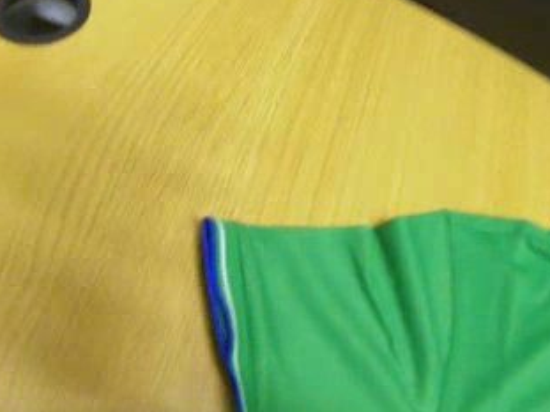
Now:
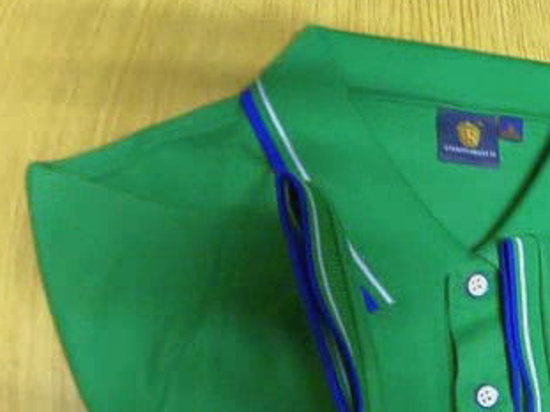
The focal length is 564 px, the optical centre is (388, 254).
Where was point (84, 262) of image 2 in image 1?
[489, 312]
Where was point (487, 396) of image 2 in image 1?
out of view
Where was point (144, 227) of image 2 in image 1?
[520, 299]
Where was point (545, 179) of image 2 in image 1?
out of view
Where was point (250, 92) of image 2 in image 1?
out of view
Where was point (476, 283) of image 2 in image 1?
out of view
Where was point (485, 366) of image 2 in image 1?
out of view
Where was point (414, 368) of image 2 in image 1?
out of view
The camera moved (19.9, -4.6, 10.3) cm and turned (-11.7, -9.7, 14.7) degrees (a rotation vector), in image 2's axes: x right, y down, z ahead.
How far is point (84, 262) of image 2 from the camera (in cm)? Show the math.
Same point in image 1: (489, 312)
Lens distortion: too large to triangulate
Depth by eye ≈ 16.9 cm
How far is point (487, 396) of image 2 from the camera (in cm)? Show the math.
Same point in image 1: out of view, so can't triangulate
Depth by eye ≈ 19.1 cm
